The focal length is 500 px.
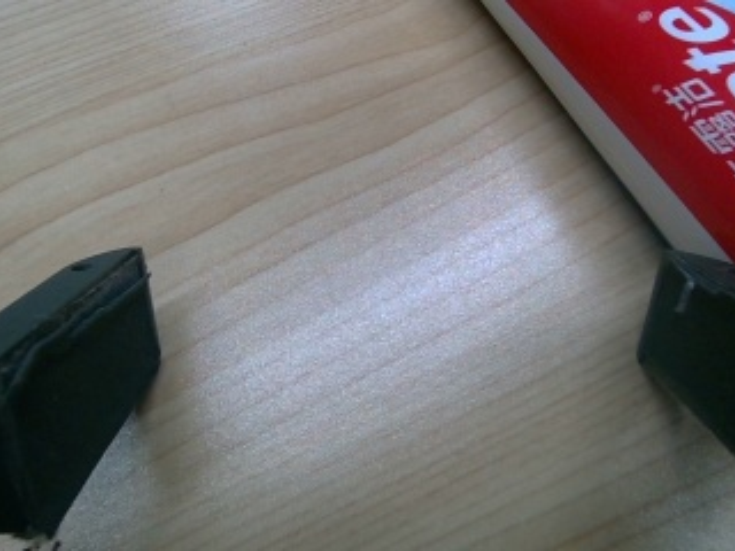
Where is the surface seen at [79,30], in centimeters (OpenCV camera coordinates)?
(-7.5, -6.4, 12.9)

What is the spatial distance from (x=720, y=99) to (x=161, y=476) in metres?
0.119

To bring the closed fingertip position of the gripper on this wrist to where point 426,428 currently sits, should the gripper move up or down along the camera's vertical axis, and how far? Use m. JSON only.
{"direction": "down", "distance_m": 0.027}

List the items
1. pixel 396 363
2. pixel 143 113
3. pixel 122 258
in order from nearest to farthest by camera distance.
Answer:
1. pixel 122 258
2. pixel 396 363
3. pixel 143 113

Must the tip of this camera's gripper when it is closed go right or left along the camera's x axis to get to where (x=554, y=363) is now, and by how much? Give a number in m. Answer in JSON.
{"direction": "right", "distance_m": 0.028}

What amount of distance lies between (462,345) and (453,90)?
65 millimetres

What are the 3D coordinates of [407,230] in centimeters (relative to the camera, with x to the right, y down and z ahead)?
(0.9, -1.0, 10.9)

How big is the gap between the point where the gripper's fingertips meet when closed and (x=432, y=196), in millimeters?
21

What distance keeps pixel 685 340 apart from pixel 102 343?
0.085 metres

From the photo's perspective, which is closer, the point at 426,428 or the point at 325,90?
the point at 426,428

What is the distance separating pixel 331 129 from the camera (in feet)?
0.390

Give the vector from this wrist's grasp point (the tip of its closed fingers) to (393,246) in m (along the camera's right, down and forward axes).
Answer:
(-0.004, -0.008, -0.004)

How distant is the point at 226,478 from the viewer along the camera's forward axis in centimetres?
9.0

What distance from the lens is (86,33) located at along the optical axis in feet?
0.424

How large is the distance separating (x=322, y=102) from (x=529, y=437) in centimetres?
8.9

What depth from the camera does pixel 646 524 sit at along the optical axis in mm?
89

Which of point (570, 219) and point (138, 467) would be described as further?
point (570, 219)

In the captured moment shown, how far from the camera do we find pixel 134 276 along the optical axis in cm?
7.9

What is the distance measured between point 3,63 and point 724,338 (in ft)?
0.538

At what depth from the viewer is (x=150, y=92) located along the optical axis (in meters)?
0.122

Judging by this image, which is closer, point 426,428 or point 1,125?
point 426,428

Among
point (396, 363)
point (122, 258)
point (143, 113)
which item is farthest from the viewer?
point (143, 113)

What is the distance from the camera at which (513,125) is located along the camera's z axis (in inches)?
4.77

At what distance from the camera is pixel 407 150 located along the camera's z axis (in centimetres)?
11.7

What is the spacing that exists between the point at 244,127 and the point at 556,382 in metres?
0.090

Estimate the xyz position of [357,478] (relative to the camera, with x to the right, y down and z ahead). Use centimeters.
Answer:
(-0.2, 3.7, 9.1)

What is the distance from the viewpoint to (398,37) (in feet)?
0.429
